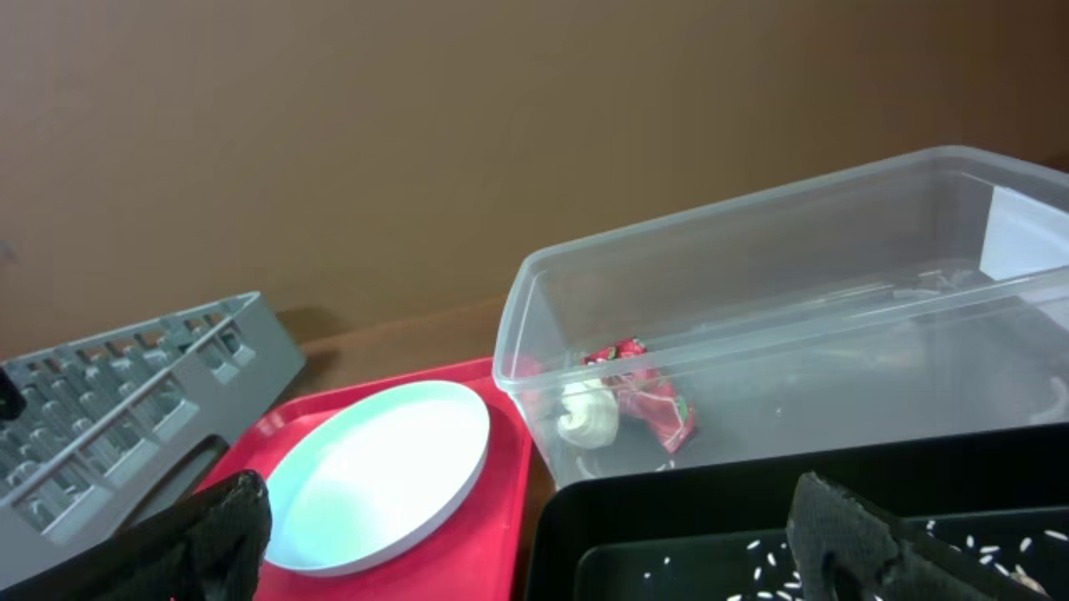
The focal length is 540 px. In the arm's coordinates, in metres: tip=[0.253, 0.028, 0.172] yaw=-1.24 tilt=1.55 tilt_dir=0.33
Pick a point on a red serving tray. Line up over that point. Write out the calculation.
Red serving tray: at (458, 566)
Where the gripper would land: below the image
Gap right in the image ≈ -0.101 m
Gap up in the image ≈ 0.145 m
Image right, in the arm's axes = (cos(yaw), sin(yaw)) = (cos(-1.24), sin(-1.24)) = (0.325, -0.946)
Image up, in the arm's axes = (-sin(yaw), cos(yaw)) = (0.946, 0.325)
Move = gap right × image right + gap up × image up = -0.101 × (0.325, -0.946) + 0.145 × (0.946, 0.325) = (0.104, 0.143) m
New position = tip + move = (0.253, 0.028) + (0.104, 0.143) = (0.357, 0.171) m
Distance to move = √(0.104² + 0.143²) = 0.177 m
Lined up already (within 0.02 m)? 0.177 ≥ 0.02, so no
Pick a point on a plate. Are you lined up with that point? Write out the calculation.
Plate: at (376, 476)
Where the gripper would land: below the image
Gap right in the image ≈ -0.181 m
Gap up in the image ≈ 0.241 m
Image right, in the arm's axes = (cos(yaw), sin(yaw)) = (cos(-1.24), sin(-1.24)) = (0.325, -0.946)
Image up, in the arm's axes = (-sin(yaw), cos(yaw)) = (0.946, 0.325)
Move = gap right × image right + gap up × image up = -0.181 × (0.325, -0.946) + 0.241 × (0.946, 0.325) = (0.169, 0.250) m
New position = tip + move = (0.253, 0.028) + (0.169, 0.250) = (0.422, 0.278) m
Distance to move = √(0.169² + 0.250²) = 0.302 m
Lined up (within 0.02 m)? 0.302 ≥ 0.02, so no
